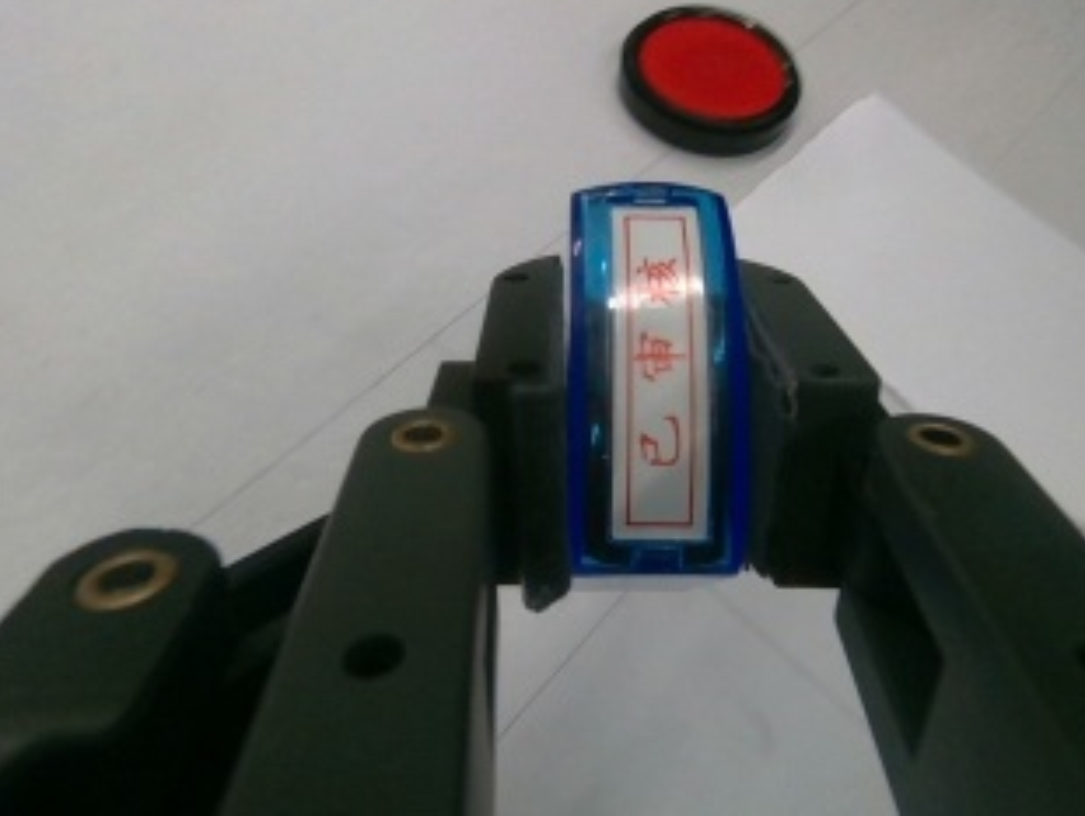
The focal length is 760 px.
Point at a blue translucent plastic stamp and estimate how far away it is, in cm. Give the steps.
Pixel: (656, 330)
Edges: (657, 183), (657, 572)
Span in pixels = 572 - 183 = 389 px
True span ≈ 4.4 cm
Distance from the camera = focal length · true span / span in pixels = 760 · 4.4 / 389 = 8.6 cm
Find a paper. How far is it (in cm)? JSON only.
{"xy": [1013, 341], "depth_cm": 25.4}
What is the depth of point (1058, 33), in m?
0.340
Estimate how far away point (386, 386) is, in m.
0.218
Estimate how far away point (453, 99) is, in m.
0.274
